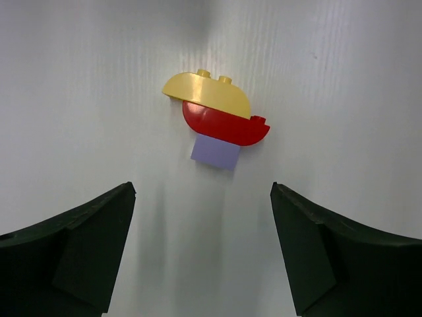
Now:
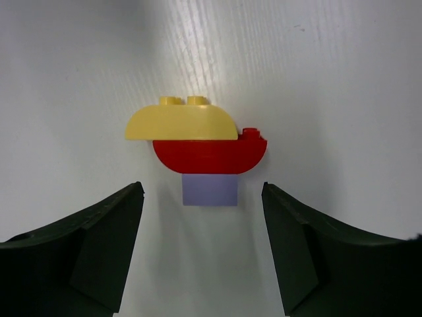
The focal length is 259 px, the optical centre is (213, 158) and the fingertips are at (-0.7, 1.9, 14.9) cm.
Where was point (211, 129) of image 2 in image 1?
[232, 105]
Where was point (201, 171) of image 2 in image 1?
[214, 135]
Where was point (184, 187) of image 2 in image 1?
[196, 144]
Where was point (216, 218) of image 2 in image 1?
[208, 183]
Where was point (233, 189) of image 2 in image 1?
[234, 156]
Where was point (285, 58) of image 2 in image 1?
[297, 73]
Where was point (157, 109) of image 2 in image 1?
[195, 77]
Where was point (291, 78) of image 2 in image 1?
[298, 89]
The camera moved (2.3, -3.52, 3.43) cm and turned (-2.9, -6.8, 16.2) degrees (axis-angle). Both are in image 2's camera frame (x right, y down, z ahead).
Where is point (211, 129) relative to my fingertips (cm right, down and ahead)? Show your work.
In image 1: (232, 105)
Lens distortion: small
With the camera's turn undone = (232, 105) rotated by (2.9, 6.8, -16.2) degrees = (245, 83)
Shift in y = 83 − 129 = -46 px
Pixels from centre = 83 − 158 = -75 px
Depth = (focal length × move down − pixels from centre × move ahead) / shift = (259 × (-3.52) − (-75) × 3.43) / (-46) = (-911.68 − (-257.25)) / (-46) = -654.43 / (-46) = 14.2 cm
Right of the camera = (x − centre x) × depth / focal length = (211 − 213) × 14.2 / 259 = -0.1 cm
Down from the camera = (y − centre y) × depth / focal length = (129 − 158) × 14.2 / 259 = -1.6 cm
Offset = (right, down, depth) − fingertips = (-0.1, -1.6, 14.2) − (-0.7, 1.9, 14.9) = (0.6, -3.5, -0.7) cm
Is that point where the fingertips would close? no
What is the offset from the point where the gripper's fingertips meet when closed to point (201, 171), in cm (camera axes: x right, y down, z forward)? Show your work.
In image 1: (214, 135)
Lens distortion: small
With the camera's turn undone = (214, 135) rotated by (2.9, 6.8, -16.2) degrees = (236, 118)
Shift in y = 118 − 171 = -53 px
Pixels from centre = 118 − 158 = -40 px
Depth = (focal length × move down − pixels from centre × move ahead) / shift = (259 × (-3.52) − (-40) × 3.43) / (-53) = (-911.68 − (-137.2)) / (-53) = -774.48 / (-53) = 14.6 cm
Right of the camera = (x − centre x) × depth / focal length = (201 − 213) × 14.6 / 259 = -0.7 cm
Down from the camera = (y − centre y) × depth / focal length = (171 − 158) × 14.6 / 259 = 0.7 cm
Offset = (right, down, depth) − fingertips = (-0.7, 0.7, 14.6) − (-0.7, 1.9, 14.9) = (0.0, -1.2, -0.3) cm
Is that point where the fingertips would close? maybe
